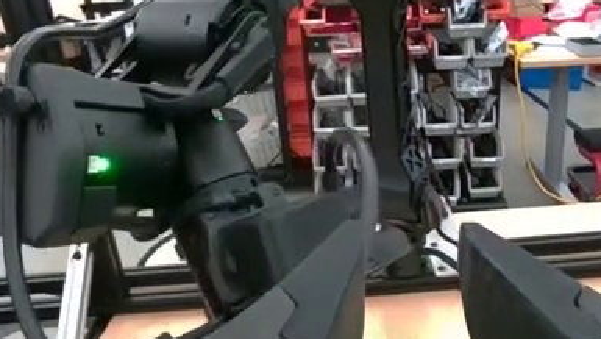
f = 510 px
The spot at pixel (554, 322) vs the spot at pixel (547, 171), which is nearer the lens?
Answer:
The spot at pixel (554, 322)
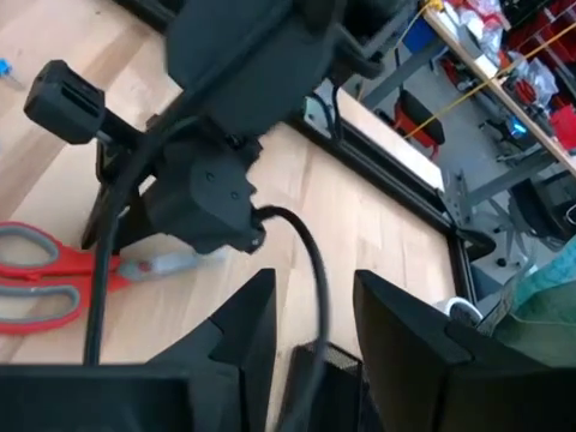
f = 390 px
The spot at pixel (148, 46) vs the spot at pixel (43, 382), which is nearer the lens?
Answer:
The spot at pixel (43, 382)
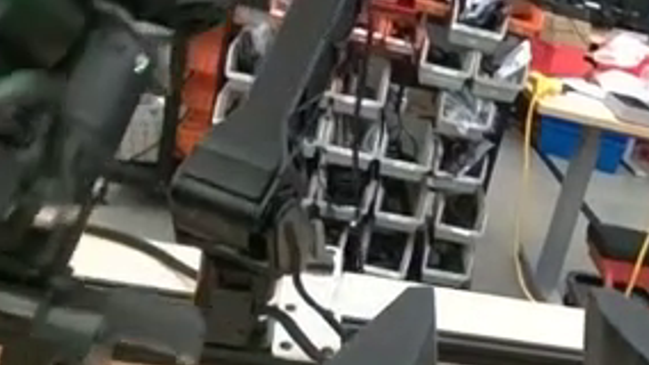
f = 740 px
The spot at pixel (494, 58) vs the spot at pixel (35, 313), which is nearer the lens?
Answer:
The spot at pixel (35, 313)
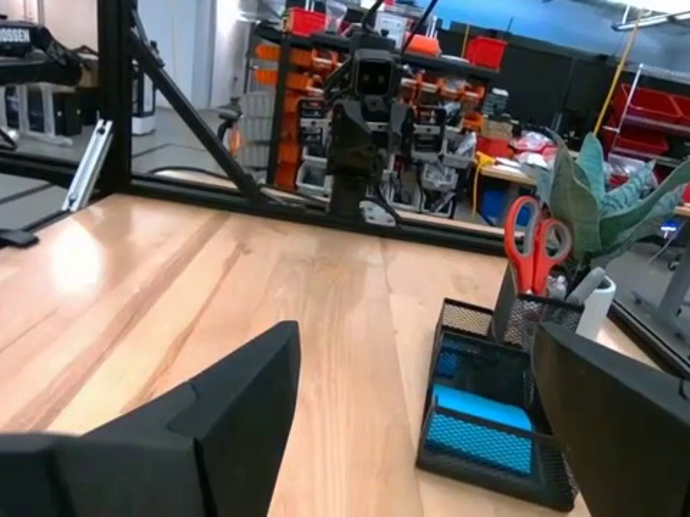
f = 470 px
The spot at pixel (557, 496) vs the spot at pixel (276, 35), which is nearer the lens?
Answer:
The spot at pixel (557, 496)
